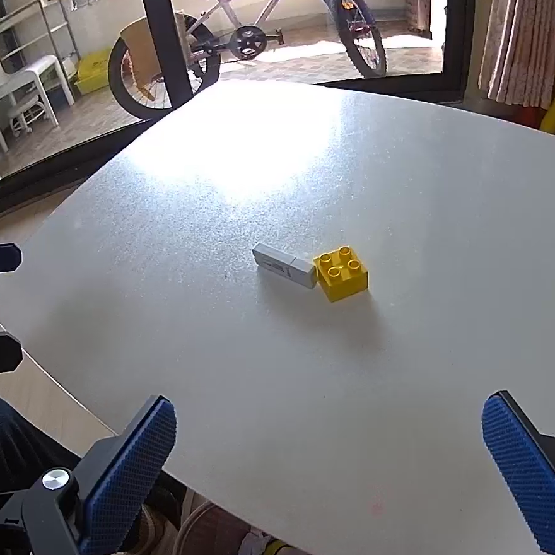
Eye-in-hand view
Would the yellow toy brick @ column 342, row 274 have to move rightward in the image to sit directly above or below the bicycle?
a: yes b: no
b

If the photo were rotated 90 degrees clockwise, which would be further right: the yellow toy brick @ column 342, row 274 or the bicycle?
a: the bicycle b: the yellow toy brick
a

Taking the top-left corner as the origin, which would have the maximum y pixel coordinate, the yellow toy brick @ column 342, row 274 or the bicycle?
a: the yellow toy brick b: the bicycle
a

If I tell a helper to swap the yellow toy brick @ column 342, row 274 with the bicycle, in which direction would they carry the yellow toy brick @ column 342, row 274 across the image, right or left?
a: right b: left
b

